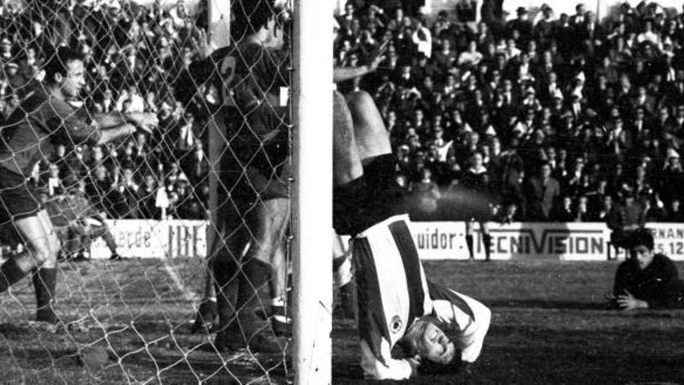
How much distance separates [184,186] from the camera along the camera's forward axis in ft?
32.6

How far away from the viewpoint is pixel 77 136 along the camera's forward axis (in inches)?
266

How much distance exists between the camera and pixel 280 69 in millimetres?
6047

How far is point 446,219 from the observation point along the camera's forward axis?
19.2 metres

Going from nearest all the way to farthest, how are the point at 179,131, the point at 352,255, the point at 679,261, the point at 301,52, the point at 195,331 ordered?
the point at 301,52 → the point at 352,255 → the point at 195,331 → the point at 179,131 → the point at 679,261

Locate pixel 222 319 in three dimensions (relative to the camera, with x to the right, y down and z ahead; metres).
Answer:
(-0.64, 0.69, 6.66)

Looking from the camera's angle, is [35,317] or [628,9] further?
[628,9]

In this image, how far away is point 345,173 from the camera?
19.5 ft

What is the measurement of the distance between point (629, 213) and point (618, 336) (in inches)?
420

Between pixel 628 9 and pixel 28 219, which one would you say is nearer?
pixel 28 219

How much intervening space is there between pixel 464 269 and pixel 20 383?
10924mm

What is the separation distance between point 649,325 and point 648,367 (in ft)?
8.44

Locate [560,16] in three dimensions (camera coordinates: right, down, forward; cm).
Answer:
(370, -299, 2097)

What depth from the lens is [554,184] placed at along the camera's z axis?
18.5 meters

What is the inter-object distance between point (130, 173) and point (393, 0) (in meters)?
12.6

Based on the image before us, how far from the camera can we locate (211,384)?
5402mm

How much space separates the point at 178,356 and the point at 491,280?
7.64 metres

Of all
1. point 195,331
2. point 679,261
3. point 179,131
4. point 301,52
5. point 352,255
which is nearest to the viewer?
point 301,52

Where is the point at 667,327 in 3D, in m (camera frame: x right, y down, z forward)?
(2.26, 0.93, 8.56)

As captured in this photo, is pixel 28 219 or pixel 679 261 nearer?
pixel 28 219

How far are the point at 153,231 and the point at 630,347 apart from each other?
301 cm

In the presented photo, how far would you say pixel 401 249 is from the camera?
568 centimetres

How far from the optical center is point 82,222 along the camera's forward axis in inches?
377
